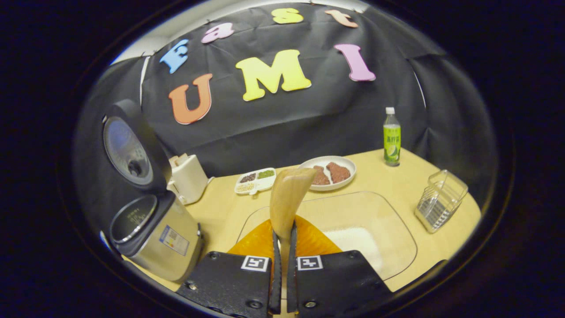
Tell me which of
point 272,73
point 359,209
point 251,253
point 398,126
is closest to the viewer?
point 251,253

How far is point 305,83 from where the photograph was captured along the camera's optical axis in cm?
59.1

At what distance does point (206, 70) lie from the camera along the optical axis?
0.529m

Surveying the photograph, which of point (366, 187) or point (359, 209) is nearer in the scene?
point (359, 209)

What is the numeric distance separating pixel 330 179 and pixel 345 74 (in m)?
0.613

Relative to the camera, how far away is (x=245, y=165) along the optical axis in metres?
0.711

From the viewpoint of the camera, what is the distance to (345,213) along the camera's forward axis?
28.3 cm

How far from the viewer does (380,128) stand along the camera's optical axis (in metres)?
0.615

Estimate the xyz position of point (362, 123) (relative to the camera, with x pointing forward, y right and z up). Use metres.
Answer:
(0.623, 0.414, 0.227)

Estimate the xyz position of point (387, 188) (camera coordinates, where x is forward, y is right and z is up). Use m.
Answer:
(0.315, 0.302, -0.086)

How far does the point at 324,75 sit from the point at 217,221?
82.4cm

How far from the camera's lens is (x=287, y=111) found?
641 mm

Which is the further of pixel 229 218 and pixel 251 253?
pixel 229 218

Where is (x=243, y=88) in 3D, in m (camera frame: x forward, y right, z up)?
(0.604, -0.194, 0.420)

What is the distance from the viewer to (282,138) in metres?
0.672

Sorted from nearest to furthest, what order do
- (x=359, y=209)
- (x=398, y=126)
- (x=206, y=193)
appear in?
(x=359, y=209) → (x=398, y=126) → (x=206, y=193)

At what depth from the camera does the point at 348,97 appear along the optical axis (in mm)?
585

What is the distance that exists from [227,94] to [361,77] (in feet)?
2.327

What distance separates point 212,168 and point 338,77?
865 mm

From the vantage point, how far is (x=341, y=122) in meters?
0.634

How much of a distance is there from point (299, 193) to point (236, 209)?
348mm

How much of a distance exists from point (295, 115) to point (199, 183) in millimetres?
555

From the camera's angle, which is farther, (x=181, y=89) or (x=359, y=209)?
(x=181, y=89)
